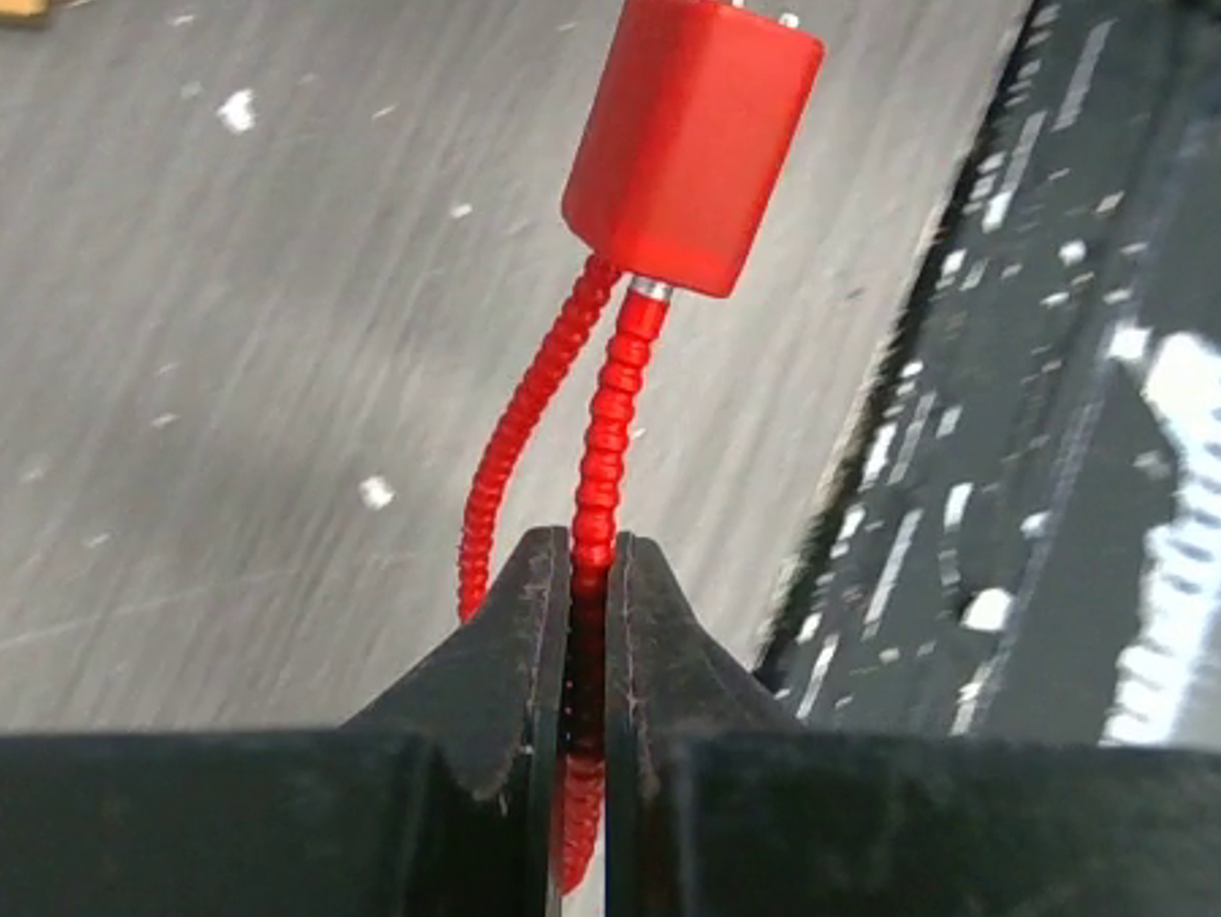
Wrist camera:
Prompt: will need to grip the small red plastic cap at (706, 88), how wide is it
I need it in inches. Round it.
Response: Around 1 in, I'd say.

